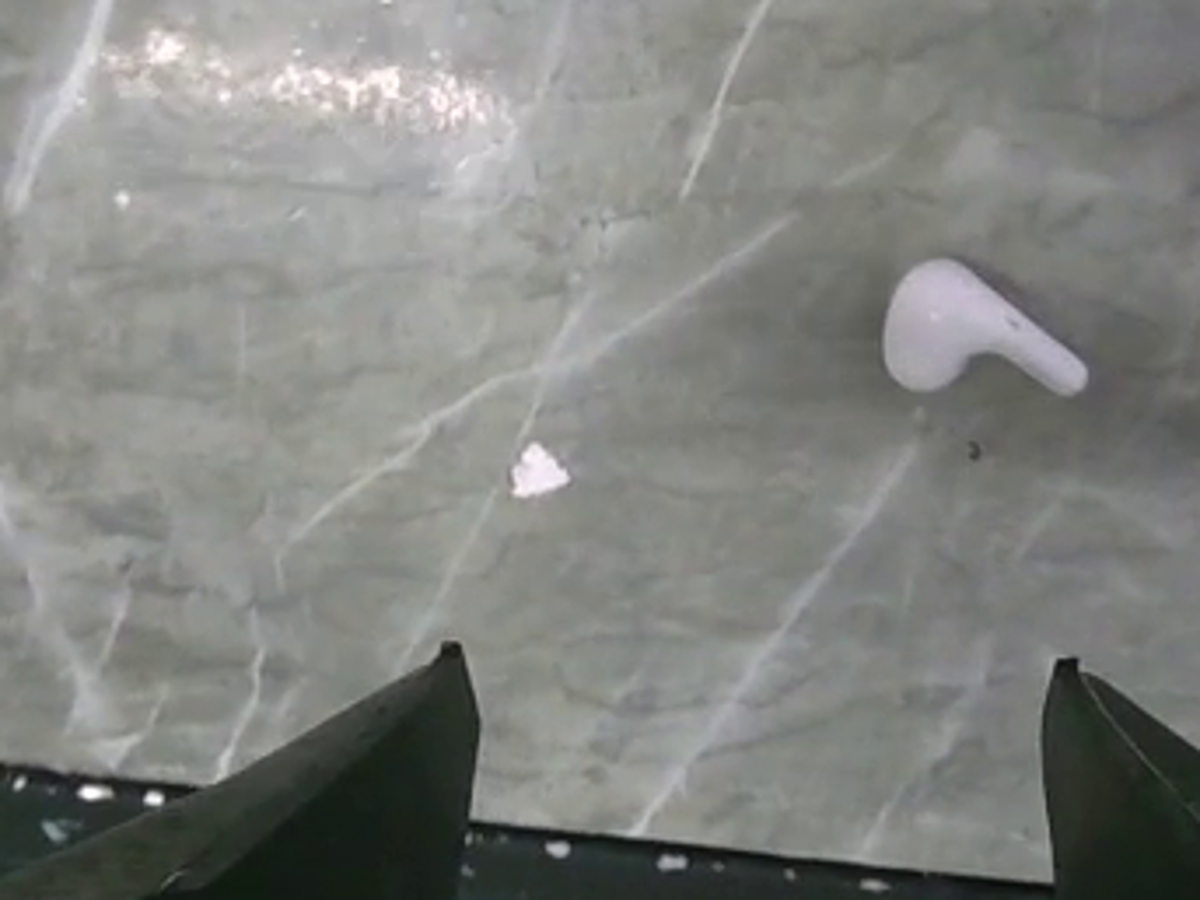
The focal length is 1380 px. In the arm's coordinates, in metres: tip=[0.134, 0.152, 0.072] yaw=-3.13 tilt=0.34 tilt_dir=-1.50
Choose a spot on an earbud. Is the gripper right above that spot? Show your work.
Earbud: at (953, 320)
Going straight down, the gripper lands at: (781, 417)
Error right in the image ~ 0.024 m
Error up in the image ~ 0.019 m
Image right, in the arm's axes = (cos(yaw), sin(yaw)) = (cos(-3.13), sin(-3.13)) = (-1.000, -0.012)
Image up, in the arm's axes = (-sin(yaw), cos(yaw)) = (0.012, -1.000)
Move = error right * image right + error up * image up = 0.024 * (-1.000, -0.012) + 0.019 * (0.012, -1.000) = (-0.024, -0.019) m
Goal = tip + move = (0.134, 0.152) + (-0.024, -0.019) = (0.110, 0.133) m
Distance to move = sqrt((-0.024)**2 + (-0.019)**2) = 0.031 m
Lined up (within 0.02 m)? 0.031 >= 0.02, so no
